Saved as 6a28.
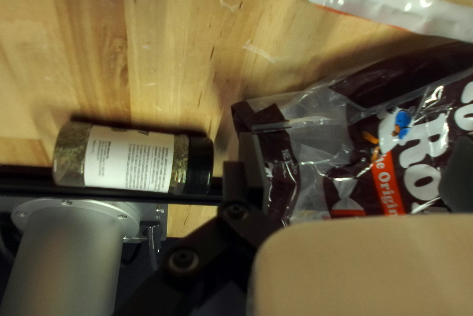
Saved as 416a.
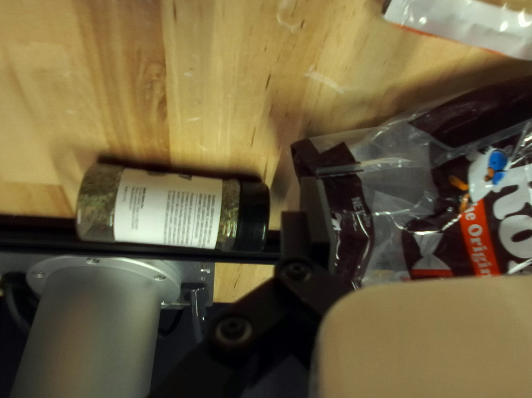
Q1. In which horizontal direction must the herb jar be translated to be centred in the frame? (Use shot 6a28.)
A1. right

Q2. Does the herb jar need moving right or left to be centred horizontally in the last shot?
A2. right

